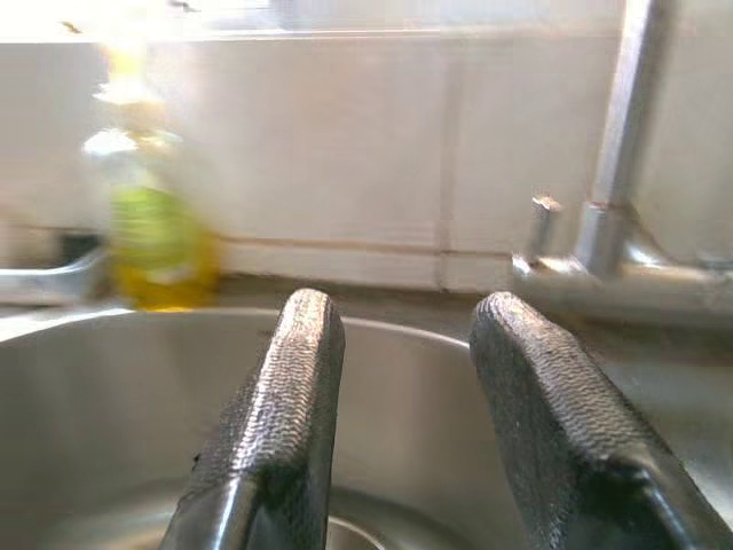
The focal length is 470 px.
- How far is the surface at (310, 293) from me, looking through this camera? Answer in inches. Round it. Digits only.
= 4
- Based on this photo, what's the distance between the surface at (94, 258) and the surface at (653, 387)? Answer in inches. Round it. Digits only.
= 16
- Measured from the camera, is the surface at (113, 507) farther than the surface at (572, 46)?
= Yes
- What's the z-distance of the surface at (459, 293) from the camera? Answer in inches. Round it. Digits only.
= 14
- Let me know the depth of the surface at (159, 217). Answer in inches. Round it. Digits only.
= 12
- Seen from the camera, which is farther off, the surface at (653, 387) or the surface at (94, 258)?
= surface at (94, 258)
